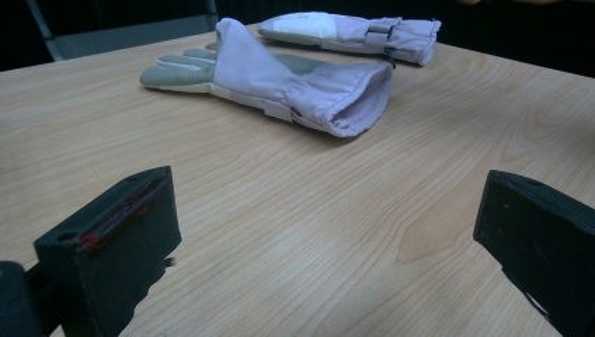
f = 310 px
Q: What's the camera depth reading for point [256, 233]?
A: roughly 6.6 inches
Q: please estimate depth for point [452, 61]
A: roughly 15.2 inches
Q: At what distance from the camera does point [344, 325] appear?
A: roughly 5.0 inches
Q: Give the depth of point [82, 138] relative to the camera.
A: roughly 9.6 inches
